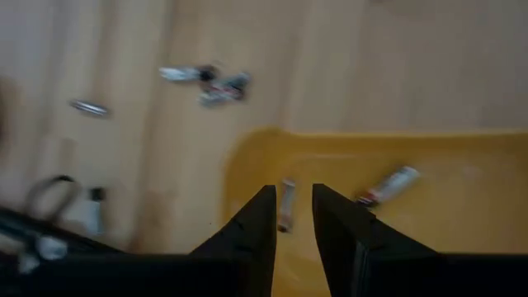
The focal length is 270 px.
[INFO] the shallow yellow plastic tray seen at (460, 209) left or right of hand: right
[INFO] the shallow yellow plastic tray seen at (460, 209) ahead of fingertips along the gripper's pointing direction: 2.7 in
